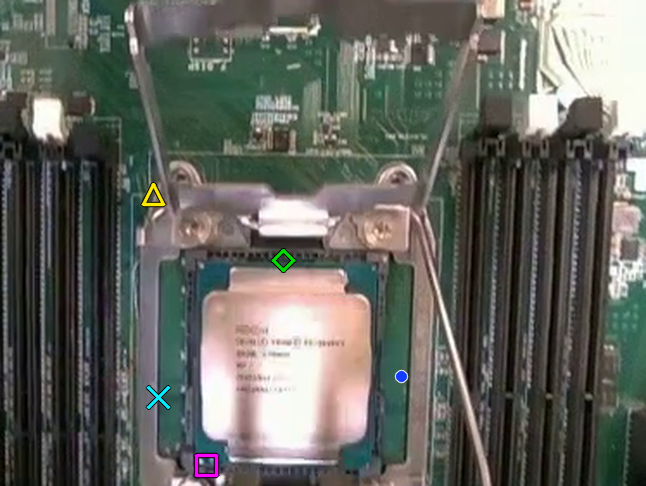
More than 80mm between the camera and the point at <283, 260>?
Yes
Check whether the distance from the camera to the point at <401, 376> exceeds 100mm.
Yes
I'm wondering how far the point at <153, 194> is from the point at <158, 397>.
54mm
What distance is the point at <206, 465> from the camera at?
171mm
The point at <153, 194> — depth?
177mm
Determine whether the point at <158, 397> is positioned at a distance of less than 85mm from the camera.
No
